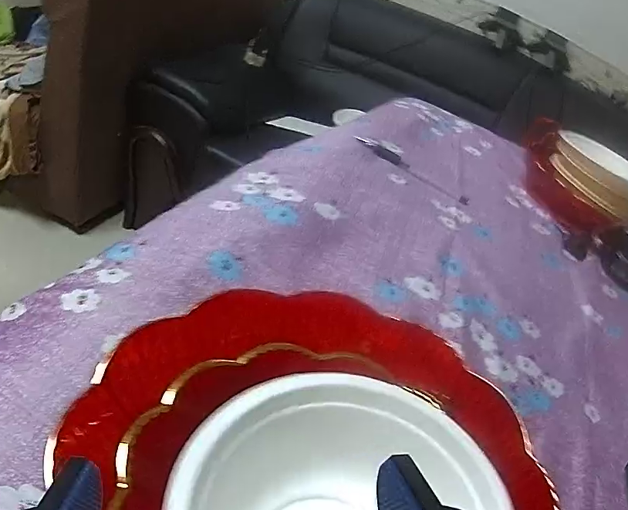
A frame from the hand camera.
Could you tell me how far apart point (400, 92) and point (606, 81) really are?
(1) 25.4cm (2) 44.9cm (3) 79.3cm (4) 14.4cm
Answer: 3
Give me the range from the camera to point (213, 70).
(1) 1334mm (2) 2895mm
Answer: 1
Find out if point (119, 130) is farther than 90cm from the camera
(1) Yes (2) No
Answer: 1
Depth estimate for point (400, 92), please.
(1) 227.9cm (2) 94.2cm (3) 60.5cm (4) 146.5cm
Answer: 4
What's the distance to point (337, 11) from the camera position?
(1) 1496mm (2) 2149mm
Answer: 1
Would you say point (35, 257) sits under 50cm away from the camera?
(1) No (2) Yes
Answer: 1
